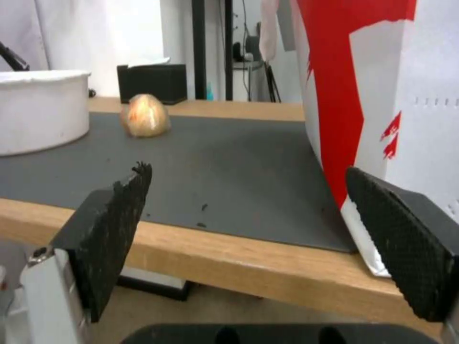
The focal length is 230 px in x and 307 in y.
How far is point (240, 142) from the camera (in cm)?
44.8
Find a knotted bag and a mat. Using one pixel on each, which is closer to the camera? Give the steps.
Knotted bag: pixel (145, 115), depth ~ 44.6 cm
Mat: pixel (229, 162), depth ~ 37.1 cm
Depths: 37.1 < 44.6
Closer to the camera: mat
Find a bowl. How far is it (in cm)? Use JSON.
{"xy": [43, 110], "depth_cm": 38.0}
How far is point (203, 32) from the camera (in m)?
0.950
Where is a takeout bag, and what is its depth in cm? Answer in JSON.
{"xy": [382, 95], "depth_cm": 15.9}
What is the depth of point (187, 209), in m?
0.269
